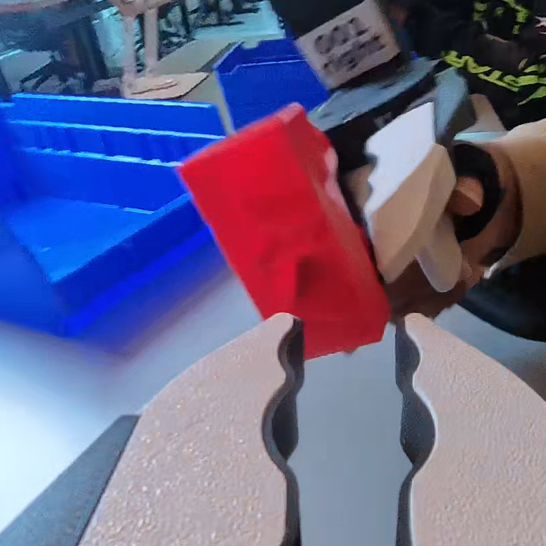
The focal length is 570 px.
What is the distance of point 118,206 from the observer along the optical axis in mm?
612

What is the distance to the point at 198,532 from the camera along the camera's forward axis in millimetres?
72

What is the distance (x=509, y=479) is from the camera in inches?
2.95

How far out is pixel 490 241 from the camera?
302 mm

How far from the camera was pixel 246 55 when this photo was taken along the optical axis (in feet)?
3.27

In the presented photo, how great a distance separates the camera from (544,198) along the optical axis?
33.0 cm

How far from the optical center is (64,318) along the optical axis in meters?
0.39

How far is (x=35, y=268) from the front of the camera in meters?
0.37
